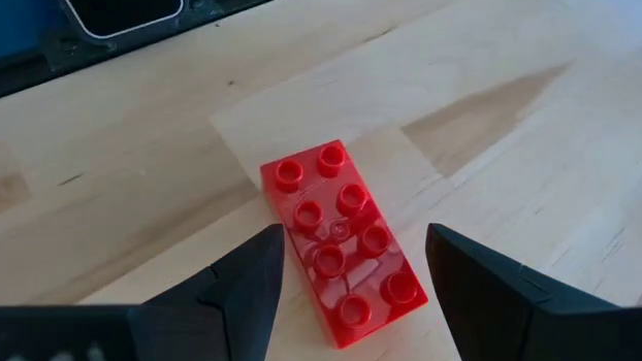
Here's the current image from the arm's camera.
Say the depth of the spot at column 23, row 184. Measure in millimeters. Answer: 122 mm
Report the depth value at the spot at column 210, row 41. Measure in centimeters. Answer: 16 cm
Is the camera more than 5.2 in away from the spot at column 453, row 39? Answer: yes
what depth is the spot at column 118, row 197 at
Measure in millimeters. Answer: 124 mm
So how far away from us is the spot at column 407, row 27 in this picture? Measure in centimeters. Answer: 19 cm
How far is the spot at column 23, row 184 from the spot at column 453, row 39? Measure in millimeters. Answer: 211 mm
